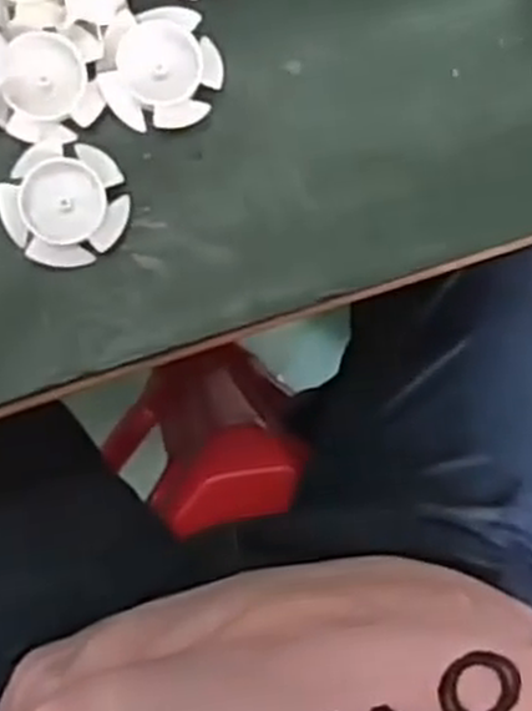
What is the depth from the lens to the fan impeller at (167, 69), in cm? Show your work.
Edge pixels: (95, 78), (223, 78)
Actual span across the view ~ 4.3 cm
Apparent span = 223 - 95 = 128 px
Focal length ~ 980 px
Distance from the camera = focal length * actual span / apparent span = 980 * 4.3 / 128 = 32.9 cm
